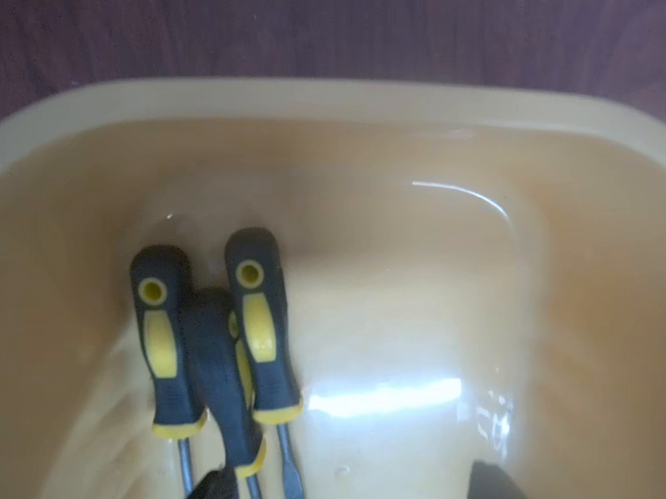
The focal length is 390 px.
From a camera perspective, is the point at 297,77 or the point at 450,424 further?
the point at 450,424

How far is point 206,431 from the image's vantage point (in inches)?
5.96

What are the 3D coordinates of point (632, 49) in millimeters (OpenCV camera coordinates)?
(98, -61, 123)

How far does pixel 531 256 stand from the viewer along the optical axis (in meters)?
0.133

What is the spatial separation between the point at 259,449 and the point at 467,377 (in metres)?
0.081

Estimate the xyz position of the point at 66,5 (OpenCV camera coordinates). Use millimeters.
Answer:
(-79, -68, 124)

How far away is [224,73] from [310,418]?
0.118m

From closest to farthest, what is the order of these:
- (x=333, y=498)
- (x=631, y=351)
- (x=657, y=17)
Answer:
(x=631, y=351), (x=657, y=17), (x=333, y=498)

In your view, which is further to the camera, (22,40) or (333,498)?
(333,498)

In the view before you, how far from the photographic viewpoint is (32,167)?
7.6 centimetres

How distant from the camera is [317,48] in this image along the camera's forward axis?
0.125 m

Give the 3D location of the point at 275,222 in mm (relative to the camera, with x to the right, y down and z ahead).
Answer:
(-19, -8, 134)

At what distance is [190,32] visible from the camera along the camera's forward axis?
0.125 m

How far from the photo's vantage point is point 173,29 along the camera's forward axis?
125mm

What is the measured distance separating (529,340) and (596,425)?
0.111 feet

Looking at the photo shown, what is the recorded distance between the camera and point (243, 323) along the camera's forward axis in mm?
129

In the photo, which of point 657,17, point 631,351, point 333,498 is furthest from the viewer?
point 333,498

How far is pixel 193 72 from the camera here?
0.417 feet

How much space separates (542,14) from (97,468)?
19.2 centimetres

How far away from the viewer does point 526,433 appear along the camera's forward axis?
14.4 centimetres

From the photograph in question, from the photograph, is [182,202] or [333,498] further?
[333,498]

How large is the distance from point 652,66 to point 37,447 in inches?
8.19

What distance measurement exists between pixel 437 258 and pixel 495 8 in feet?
0.252
